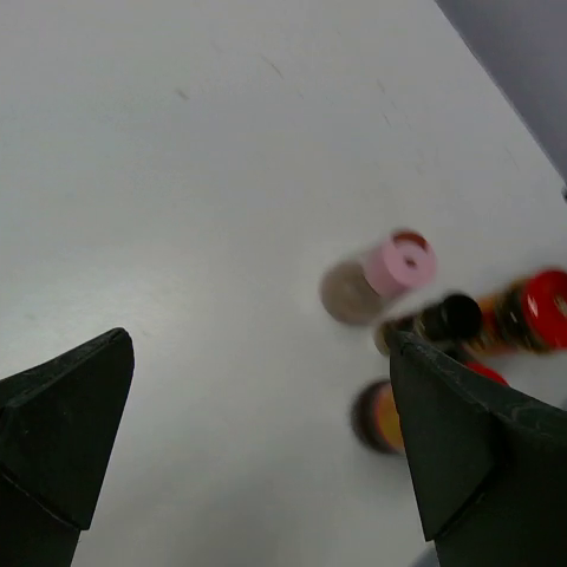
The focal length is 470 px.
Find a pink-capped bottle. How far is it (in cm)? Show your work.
Location: (362, 286)
Opposite edges: (362, 254), (393, 300)
Span in pixels = √((393 − 362)² + (300 − 254)²) = 55 px
Physical span ≈ 4.5 cm
Distance = focal length × physical span ÷ span in pixels = 470 × 4.5 ÷ 55 = 38.5 cm
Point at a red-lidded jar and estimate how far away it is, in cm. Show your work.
Location: (542, 313)
Opposite edges: (528, 277), (531, 350)
Span in pixels = √((531 − 528)² + (350 − 277)²) = 73 px
Physical span ≈ 5.7 cm
Distance = focal length × physical span ÷ span in pixels = 470 × 5.7 ÷ 73 = 36.7 cm
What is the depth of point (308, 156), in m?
0.477
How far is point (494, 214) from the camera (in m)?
0.535
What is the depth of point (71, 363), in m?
0.111
